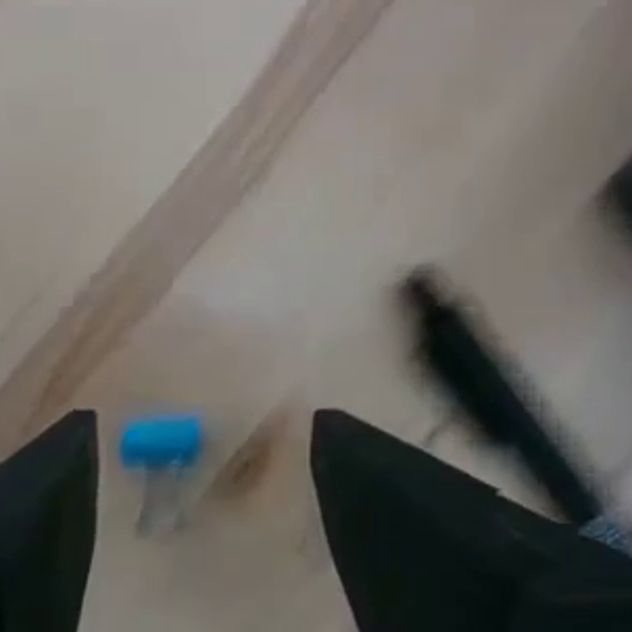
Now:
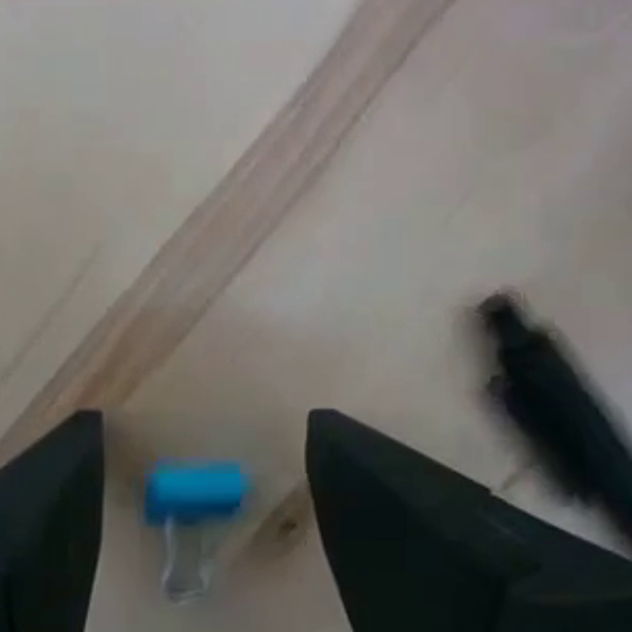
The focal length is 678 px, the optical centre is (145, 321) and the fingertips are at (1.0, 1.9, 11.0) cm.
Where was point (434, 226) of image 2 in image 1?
[363, 214]
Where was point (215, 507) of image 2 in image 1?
[181, 453]
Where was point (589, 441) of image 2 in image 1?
[508, 400]
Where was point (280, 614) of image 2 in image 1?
[247, 548]
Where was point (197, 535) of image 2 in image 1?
[170, 482]
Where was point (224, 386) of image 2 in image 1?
[181, 358]
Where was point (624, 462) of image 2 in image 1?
[539, 417]
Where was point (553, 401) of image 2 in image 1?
[469, 363]
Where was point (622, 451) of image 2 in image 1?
[536, 408]
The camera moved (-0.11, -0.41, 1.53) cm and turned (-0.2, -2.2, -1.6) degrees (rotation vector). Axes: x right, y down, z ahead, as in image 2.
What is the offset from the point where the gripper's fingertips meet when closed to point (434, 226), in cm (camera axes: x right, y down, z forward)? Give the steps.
In image 1: (363, 214)
Lens distortion: small
Without the rotation = (363, 214) rotated by (0.2, 2.2, 1.6) degrees = (395, 217)
Disparity in x = 395 - 434 = -39 px
Pixels from centre = 395 - 145 = 250 px
Depth = (focal length * move right - pixels from centre * move ahead) / disparity = (678 * (-0.11) - 250 * 1.53) / (-39) = (-74.58 - 382.5) / (-39) = -457.08 / (-39) = 11.7 cm
Right of the camera = (x - centre x) * depth / focal length = (434 - 145) * 11.7 / 678 = 5.0 cm
Down from the camera = (y - centre y) * depth / focal length = (226 - 321) * 11.7 / 678 = -1.6 cm
Offset = (right, down, depth) - fingertips = (5.0, -1.6, 11.7) - (1.0, 1.9, 11.0) = (4.0, -3.5, 0.7) cm
If I closed now, would that point be between the fingertips? no
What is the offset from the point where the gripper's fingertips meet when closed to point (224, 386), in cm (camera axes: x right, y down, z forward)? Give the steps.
In image 1: (181, 358)
Lens distortion: small
Without the rotation = (181, 358) rotated by (0.2, 2.2, 1.6) degrees = (206, 357)
Disparity in y = 357 - 386 = -29 px
Pixels from centre = 357 - 321 = 36 px
Depth = (focal length * move down - pixels from centre * move ahead) / disparity = (678 * (-0.41) - 36 * 1.53) / (-29) = (-277.98 - 55.08) / (-29) = -333.06 / (-29) = 11.5 cm
Right of the camera = (x - centre x) * depth / focal length = (224 - 145) * 11.5 / 678 = 1.3 cm
Down from the camera = (y - centre y) * depth / focal length = (386 - 321) * 11.5 / 678 = 1.1 cm
Offset = (right, down, depth) - fingertips = (1.3, 1.1, 11.5) - (1.0, 1.9, 11.0) = (0.3, -0.8, 0.5) cm
If I closed now, would that point be between the fingertips? maybe
